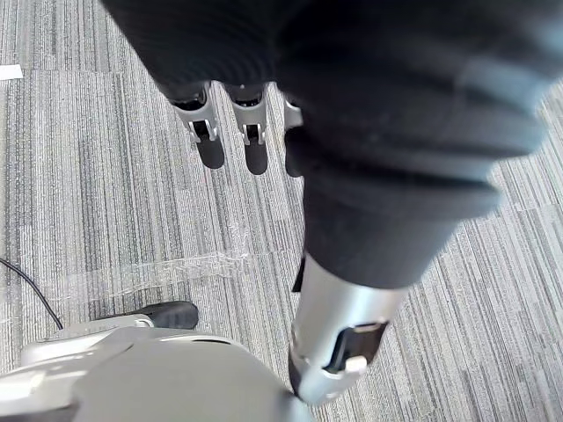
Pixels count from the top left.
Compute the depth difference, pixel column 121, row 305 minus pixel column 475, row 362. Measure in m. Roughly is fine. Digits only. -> -0.24
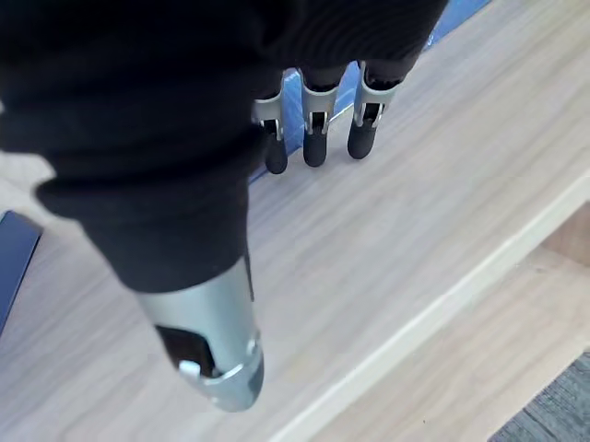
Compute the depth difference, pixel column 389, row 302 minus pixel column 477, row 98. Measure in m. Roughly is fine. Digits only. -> -0.05
